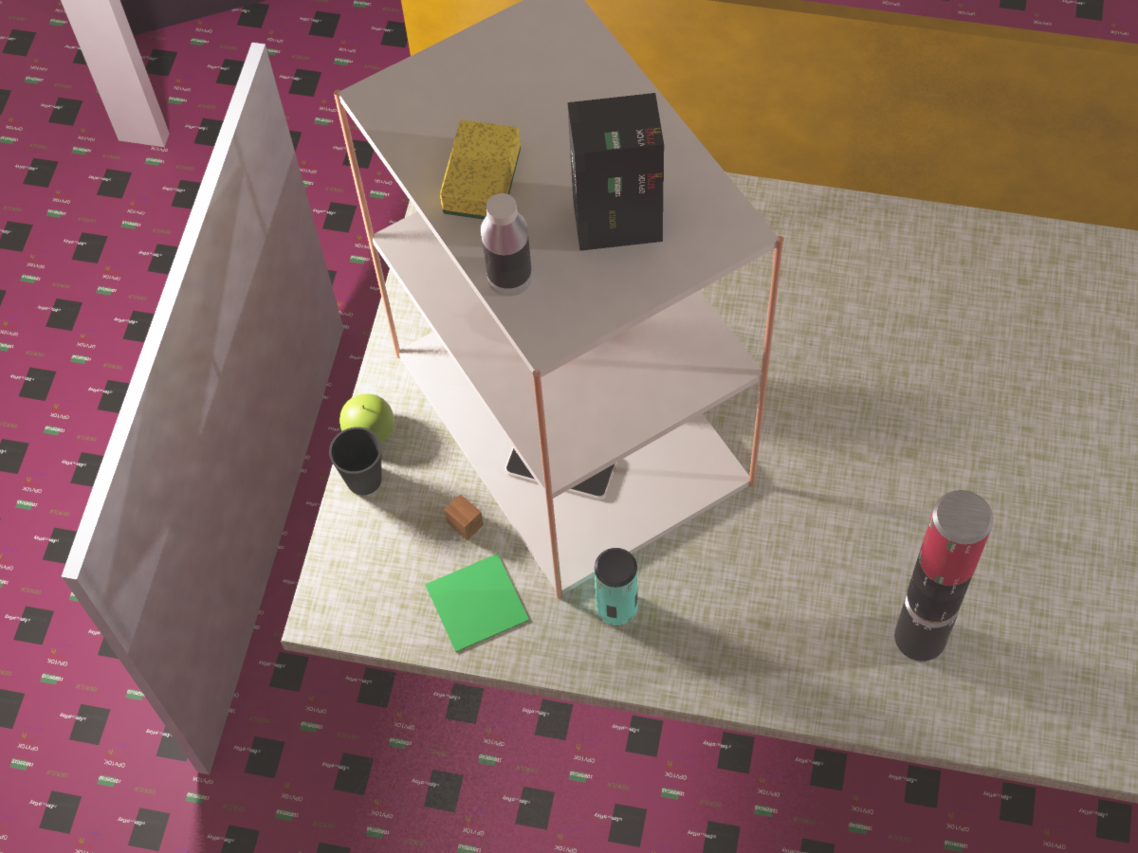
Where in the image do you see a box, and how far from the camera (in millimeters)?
(616, 171), 1835 millimeters

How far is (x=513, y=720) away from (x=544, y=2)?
1330 millimetres

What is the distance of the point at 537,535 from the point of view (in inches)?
95.54

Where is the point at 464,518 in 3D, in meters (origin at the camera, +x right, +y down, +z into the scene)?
(-0.137, 0.121, 2.411)

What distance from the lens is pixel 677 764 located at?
9.785 feet

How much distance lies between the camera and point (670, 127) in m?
2.026

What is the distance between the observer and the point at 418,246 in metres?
2.306

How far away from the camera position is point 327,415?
330.9 cm

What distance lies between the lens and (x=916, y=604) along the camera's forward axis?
87.17 inches

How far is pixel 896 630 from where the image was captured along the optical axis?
2332 millimetres

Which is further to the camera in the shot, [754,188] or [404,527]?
[754,188]

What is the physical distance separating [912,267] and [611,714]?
0.908 metres

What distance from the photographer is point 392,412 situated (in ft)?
8.168

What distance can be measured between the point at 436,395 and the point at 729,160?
558mm

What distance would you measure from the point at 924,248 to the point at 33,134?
73.87 inches

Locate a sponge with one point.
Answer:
[479,167]

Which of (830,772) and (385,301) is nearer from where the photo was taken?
(385,301)

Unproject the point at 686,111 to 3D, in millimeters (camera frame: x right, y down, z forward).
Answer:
(165, -443, 2600)
